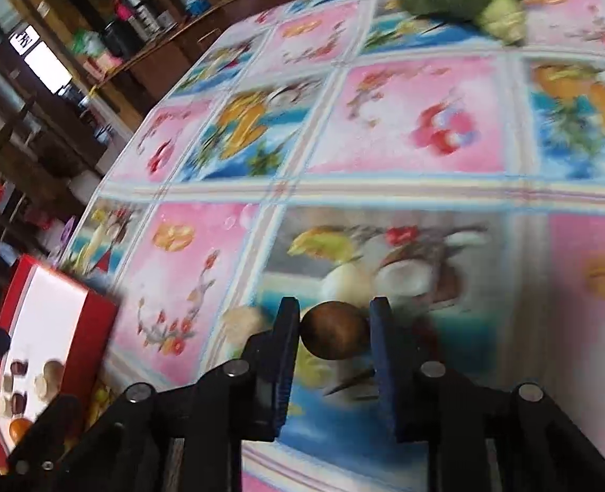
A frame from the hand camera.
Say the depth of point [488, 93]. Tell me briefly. Roughly 16.6 cm from the viewpoint.
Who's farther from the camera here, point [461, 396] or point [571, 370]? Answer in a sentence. Point [571, 370] is further.
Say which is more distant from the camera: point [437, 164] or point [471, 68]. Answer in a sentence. The farther one is point [471, 68].
